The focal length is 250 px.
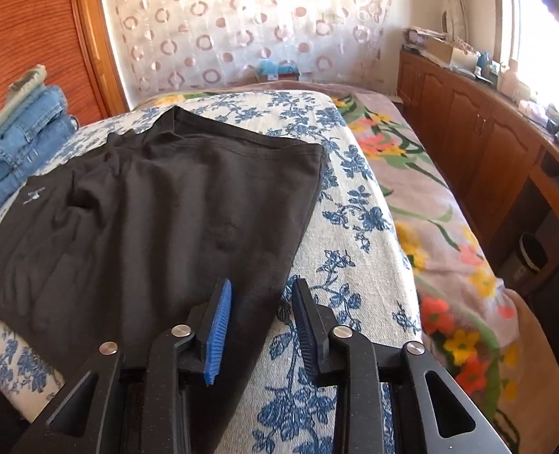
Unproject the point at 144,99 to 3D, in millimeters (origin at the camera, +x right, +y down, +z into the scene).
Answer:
(-1263, -1217, 1844)

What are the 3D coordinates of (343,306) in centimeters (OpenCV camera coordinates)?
(3.5, 4.2, 12.4)

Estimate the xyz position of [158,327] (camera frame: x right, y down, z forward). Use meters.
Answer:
(-0.060, 0.051, 0.106)

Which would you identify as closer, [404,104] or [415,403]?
[415,403]

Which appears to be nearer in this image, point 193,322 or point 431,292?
point 193,322

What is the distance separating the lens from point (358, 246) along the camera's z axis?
5.92 inches

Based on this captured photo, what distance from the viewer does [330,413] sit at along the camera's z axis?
87 mm

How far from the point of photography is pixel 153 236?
0.487ft

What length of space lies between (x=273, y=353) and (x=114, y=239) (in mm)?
133

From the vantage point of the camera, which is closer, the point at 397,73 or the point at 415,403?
the point at 415,403

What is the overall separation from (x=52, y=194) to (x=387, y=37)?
219.1cm

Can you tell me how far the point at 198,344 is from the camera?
0.07 m

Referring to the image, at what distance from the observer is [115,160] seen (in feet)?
0.71

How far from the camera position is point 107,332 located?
0.334 ft

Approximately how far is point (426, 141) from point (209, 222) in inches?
67.84

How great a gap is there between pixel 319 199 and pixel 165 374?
0.15m

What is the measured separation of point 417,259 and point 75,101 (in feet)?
4.97

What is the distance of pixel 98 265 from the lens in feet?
0.44

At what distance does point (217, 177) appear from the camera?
190 millimetres

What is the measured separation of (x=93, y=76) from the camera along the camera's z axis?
0.87 m

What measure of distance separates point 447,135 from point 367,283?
150.0 cm

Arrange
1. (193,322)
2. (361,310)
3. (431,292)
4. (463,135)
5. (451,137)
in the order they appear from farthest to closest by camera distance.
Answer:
(451,137) → (463,135) → (431,292) → (361,310) → (193,322)

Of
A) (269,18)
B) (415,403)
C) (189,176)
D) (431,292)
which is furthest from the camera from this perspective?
(269,18)
